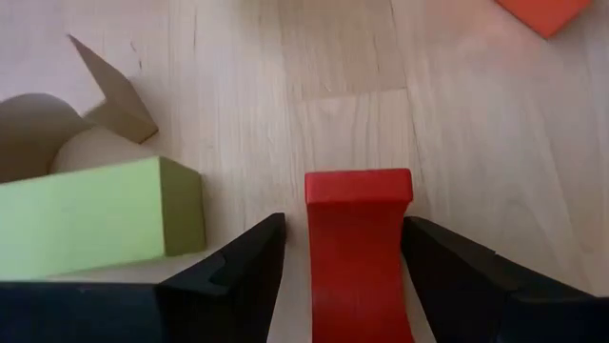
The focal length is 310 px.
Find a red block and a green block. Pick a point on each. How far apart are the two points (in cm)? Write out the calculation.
Red block: pixel (358, 200), depth ≈ 8.2 cm
Green block: pixel (107, 215), depth ≈ 8.7 cm
Difference across the image ≈ 7.1 cm
Depth difference = 8.7 − 8.2 = 0.5 cm
Straight-line distance = √(difference across the image² + depth difference²) = √(7.1² + 0.5²) = 7.1 cm
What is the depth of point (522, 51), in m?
0.117
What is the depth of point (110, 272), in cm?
11.0
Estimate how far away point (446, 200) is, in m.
0.108
